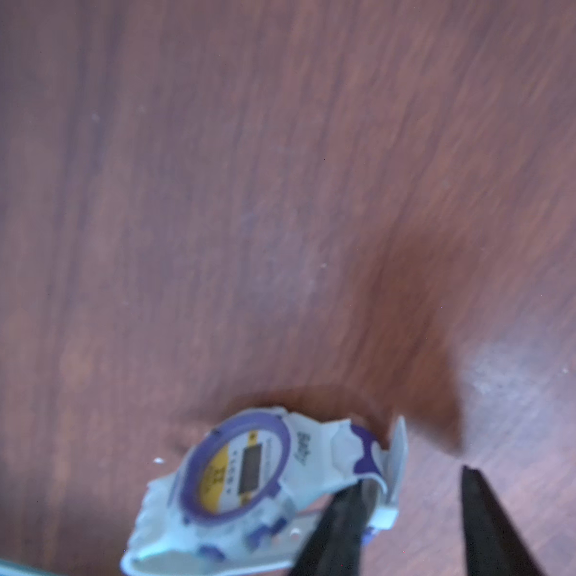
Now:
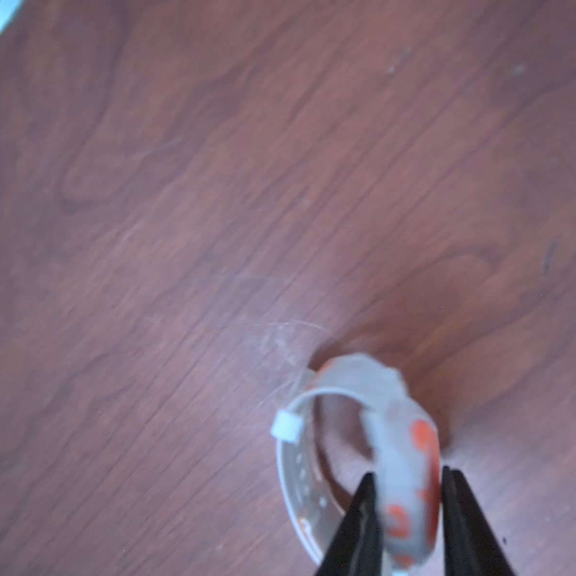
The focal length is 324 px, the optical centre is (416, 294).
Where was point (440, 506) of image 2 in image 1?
moved
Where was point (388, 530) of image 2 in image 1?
moved
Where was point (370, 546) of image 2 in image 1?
on the gripper
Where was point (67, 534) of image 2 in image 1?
out of view
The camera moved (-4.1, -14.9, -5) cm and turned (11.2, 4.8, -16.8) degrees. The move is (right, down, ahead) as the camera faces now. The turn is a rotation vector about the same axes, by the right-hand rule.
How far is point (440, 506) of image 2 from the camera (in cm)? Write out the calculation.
In image 1: it moved, so can't triangulate
Estimated depth ≈ 8.7 cm
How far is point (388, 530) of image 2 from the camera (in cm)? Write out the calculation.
In image 1: it moved, so can't triangulate
Estimated depth ≈ 8.0 cm
